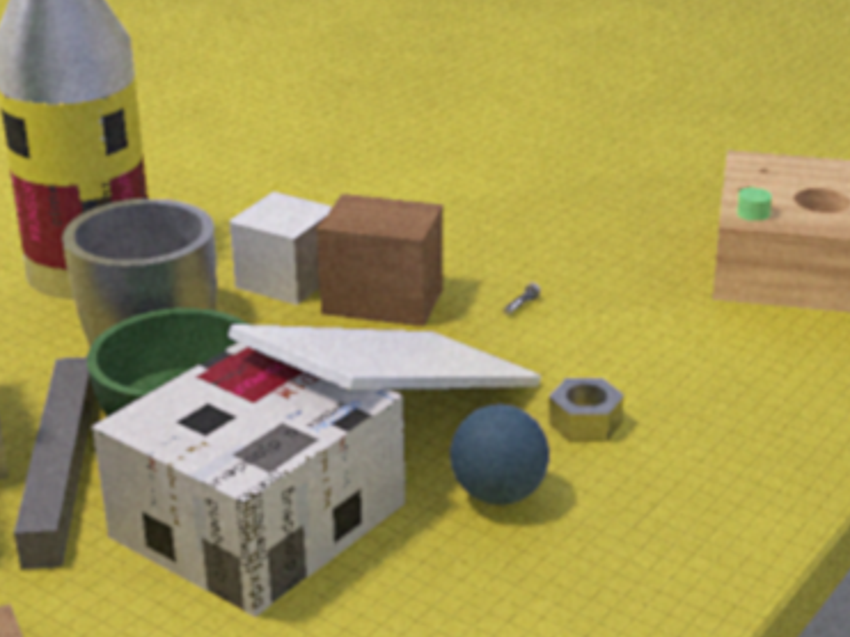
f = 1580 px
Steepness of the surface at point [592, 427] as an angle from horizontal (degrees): 90°
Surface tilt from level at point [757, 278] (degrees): 90°
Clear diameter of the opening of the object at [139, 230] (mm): 52 mm
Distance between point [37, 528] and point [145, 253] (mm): 185 mm
